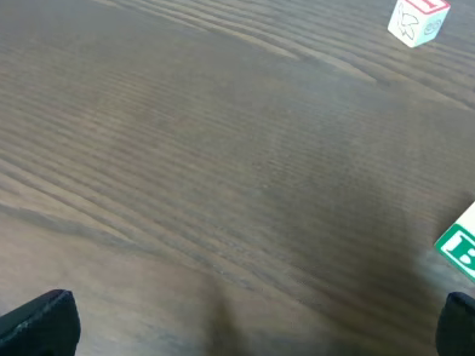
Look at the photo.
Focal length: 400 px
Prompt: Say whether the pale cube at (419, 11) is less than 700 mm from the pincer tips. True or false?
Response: true

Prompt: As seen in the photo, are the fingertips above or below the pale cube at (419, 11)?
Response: below

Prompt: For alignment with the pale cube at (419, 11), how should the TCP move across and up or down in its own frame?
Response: right by 126 mm, then up by 52 mm

